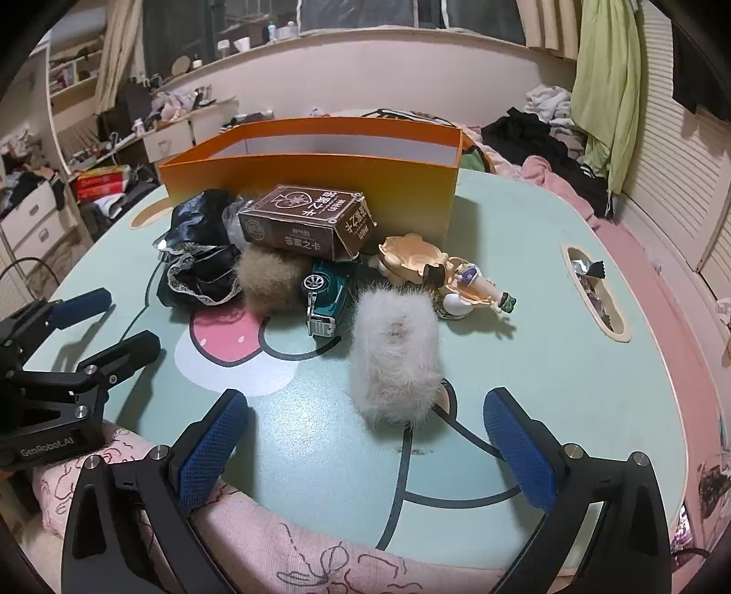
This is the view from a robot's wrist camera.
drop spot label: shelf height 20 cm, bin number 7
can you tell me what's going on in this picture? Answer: a robot gripper with blue pads is reaching over a pale green table with a cartoon design on it. on the table there's a mix of small things, including fluffy pieces, a toy vehicle, a small printed carton and a bigger open box at the back. the room around it is cluttered, with clothes piled up and a green cloth hanging on the right.
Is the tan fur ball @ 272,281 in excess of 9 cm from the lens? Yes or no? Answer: Yes.
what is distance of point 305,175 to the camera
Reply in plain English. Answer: That's 15 cm.
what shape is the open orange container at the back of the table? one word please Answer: rectangular
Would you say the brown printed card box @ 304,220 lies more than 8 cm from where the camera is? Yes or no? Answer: Yes.
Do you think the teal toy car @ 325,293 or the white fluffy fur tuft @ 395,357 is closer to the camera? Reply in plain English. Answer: The white fluffy fur tuft sits closer.
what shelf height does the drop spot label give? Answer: 20 cm
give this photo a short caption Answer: robot gripper over a cluttered table
